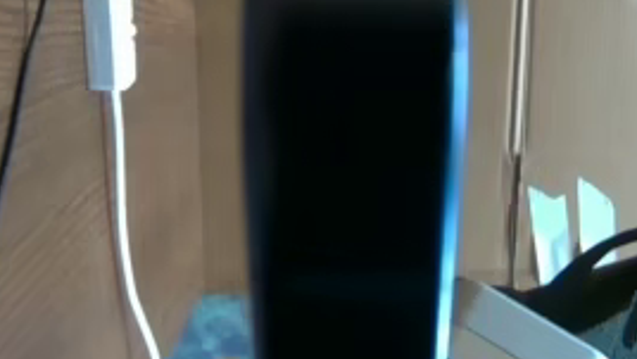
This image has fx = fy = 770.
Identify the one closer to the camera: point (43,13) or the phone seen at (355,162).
the phone seen at (355,162)
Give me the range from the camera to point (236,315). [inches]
approximately 45.8 inches
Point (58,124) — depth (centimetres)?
approximately 59.3 centimetres
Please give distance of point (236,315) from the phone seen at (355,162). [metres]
approximately 1.138 metres
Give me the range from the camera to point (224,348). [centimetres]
approximately 117.9 centimetres
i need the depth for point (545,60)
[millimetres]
approximately 1021 millimetres
